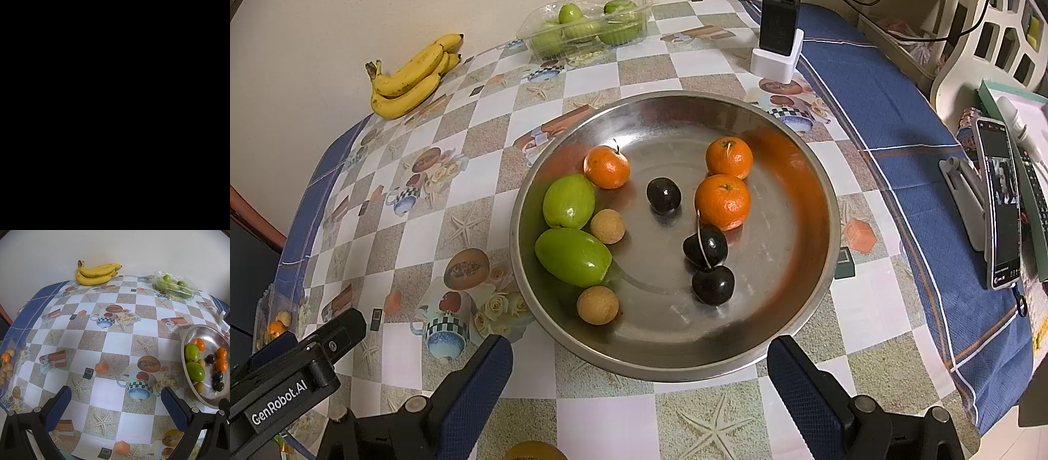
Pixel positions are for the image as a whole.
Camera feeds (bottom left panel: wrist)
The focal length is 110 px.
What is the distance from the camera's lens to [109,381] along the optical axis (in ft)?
0.711

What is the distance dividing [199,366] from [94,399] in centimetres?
23.8

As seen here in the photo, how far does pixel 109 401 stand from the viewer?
0.196 metres

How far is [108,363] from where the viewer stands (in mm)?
240

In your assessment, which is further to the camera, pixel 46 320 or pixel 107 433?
pixel 46 320

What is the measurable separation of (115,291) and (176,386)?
0.381m

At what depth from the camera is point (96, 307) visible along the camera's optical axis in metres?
0.344

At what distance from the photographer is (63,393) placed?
85 mm

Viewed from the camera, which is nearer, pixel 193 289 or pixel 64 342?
pixel 64 342

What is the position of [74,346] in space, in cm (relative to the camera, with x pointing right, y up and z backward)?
(-10.8, -0.2, -27.3)

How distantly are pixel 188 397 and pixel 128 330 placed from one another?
223mm

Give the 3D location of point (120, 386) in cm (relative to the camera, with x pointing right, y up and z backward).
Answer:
(1.2, -8.3, -20.9)

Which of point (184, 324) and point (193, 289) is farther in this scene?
point (193, 289)

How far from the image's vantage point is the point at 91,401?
0.197 metres

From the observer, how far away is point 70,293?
42.9 cm

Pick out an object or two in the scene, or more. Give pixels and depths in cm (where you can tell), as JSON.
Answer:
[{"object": "metal bowl", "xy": [208, 342]}, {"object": "patterned tablecloth", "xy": [119, 343], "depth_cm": 26.6}, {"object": "bananas", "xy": [95, 275], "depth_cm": 40.7}]

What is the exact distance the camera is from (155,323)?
290 millimetres

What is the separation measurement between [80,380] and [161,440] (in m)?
0.217
